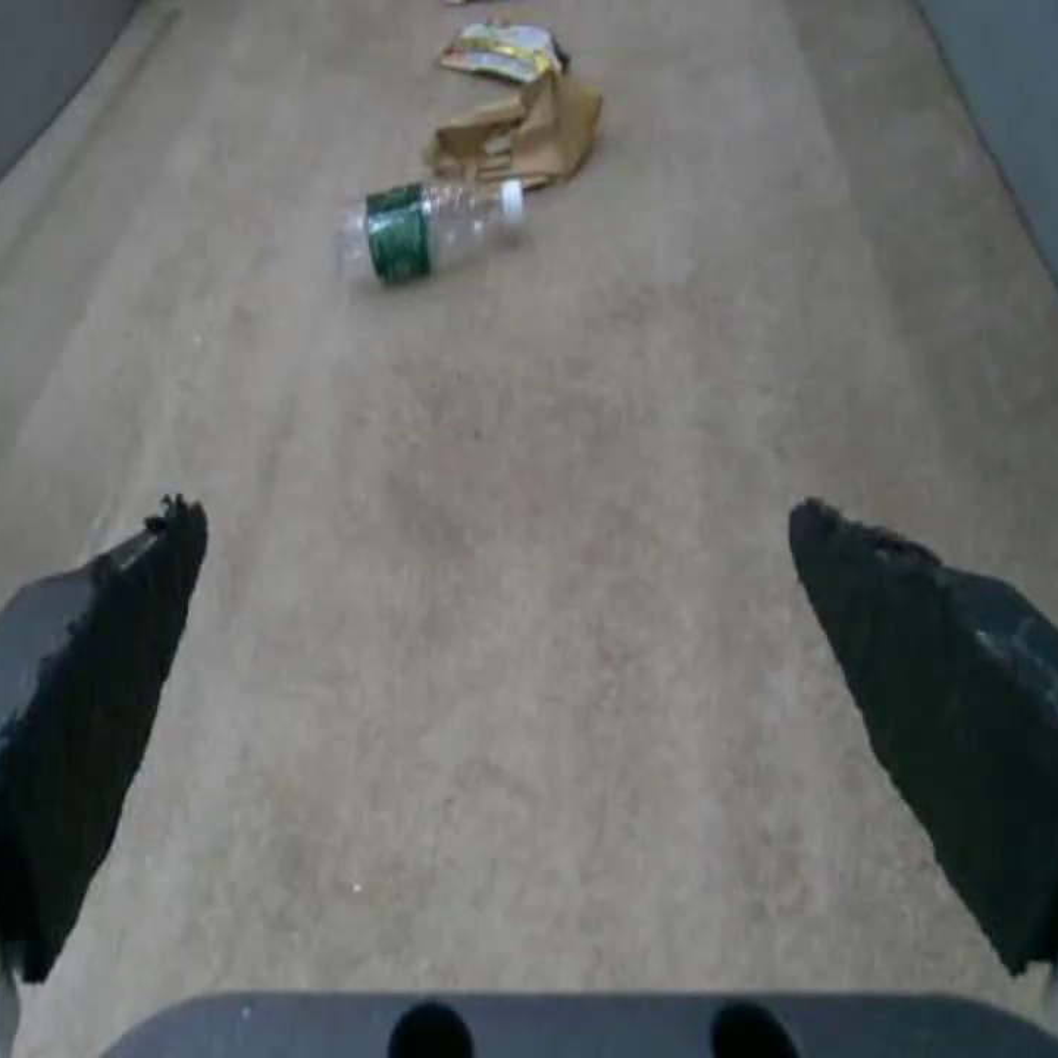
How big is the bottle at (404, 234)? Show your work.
True span ≈ 17.7 cm
Opposite edges: (338, 251), (523, 204)
Apparent span = √((523 − 338)² + (251 − 204)²) = 191 px
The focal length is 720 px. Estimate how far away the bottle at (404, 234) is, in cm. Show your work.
Depth = focal length × true span ÷ apparent span = 720 × 17.7 ÷ 191 = 66.7 cm
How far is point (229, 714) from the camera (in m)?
0.480
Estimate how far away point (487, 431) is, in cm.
56.1
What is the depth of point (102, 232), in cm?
90.8
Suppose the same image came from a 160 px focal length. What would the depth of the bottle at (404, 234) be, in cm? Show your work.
Depth = focal length × true span ÷ apparent span = 160 × 17.7 ÷ 191 = 14.8 cm
